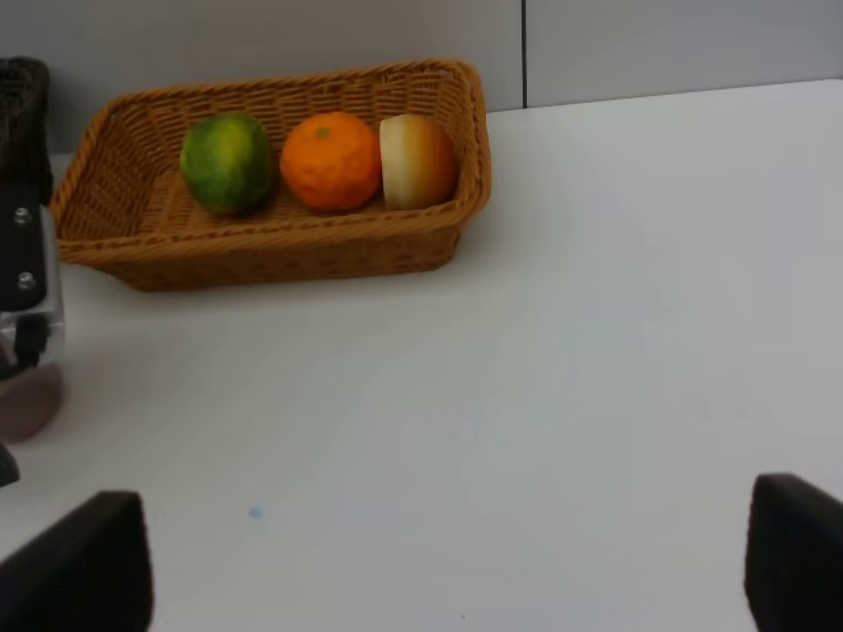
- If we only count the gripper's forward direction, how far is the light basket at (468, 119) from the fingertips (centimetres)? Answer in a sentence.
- The forward distance from the fingertips along the approach axis to the light basket at (468, 119) is 41.5 cm.
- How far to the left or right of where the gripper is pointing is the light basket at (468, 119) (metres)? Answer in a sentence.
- The sideways correction needed to align the end effector with the light basket at (468, 119) is 0.028 m to the right.
